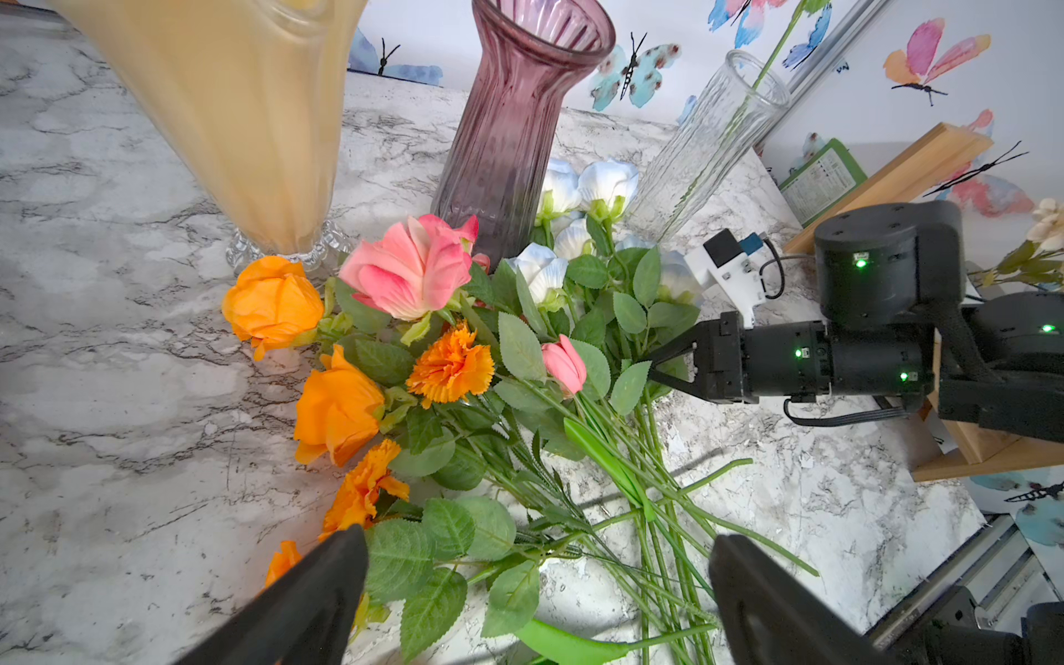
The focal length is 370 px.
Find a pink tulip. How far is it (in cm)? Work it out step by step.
Pixel: (563, 361)
Edge pixels: (551, 343), (580, 389)
Span in pixels = sqrt((580 - 551)**2 + (389 - 343)**2) = 54 px
Physical span ~ 3.8 cm
Distance = focal length * physical span / span in pixels = 370 * 3.8 / 54 = 26.0 cm
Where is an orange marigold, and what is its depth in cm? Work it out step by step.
Pixel: (456, 366)
Edge pixels: (424, 397), (485, 345)
Span in pixels = sqrt((485 - 424)**2 + (397 - 345)**2) = 80 px
Physical span ~ 5.2 cm
Distance = focal length * physical span / span in pixels = 370 * 5.2 / 80 = 24.1 cm
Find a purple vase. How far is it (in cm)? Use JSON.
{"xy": [537, 65], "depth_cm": 22.4}
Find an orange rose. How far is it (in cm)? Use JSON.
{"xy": [271, 308], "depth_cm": 26.0}
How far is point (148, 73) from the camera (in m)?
0.152
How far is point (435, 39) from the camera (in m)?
0.470
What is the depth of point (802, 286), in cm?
59.7
